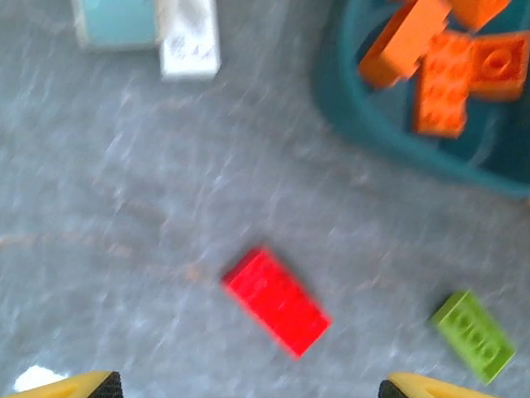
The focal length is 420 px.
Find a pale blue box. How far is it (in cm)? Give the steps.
Position in the image: (116, 11)
Endpoints: (74, 15), (156, 15)
Span in the image = 156 - 74 = 82 px
Actual span ≈ 3.7 cm
Distance = focal length × actual span / span in the image = 420 × 3.7 / 82 = 19.0 cm
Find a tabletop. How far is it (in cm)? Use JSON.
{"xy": [68, 193], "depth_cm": 23.1}
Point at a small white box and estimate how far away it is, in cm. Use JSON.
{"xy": [189, 38], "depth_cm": 22.5}
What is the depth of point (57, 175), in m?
0.229
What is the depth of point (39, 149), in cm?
22.5
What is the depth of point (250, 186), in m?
0.255
